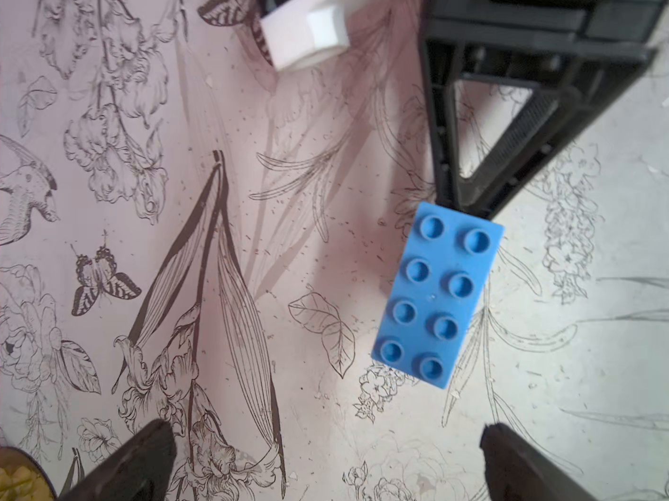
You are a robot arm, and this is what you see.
> How far forward along the gripper's pointing direction does the blue brick sit relative to the gripper's fingertips? Reply in plain English.
3.8 cm more.
> For alignment with the blue brick, how much vertical motion in the tool frame does the gripper need? Reply in plain English.
Just 2.3 cm up.
> How far is the blue brick laterally from where the fingertips are? Reply in plain English.
From here, 3.9 cm to the right.
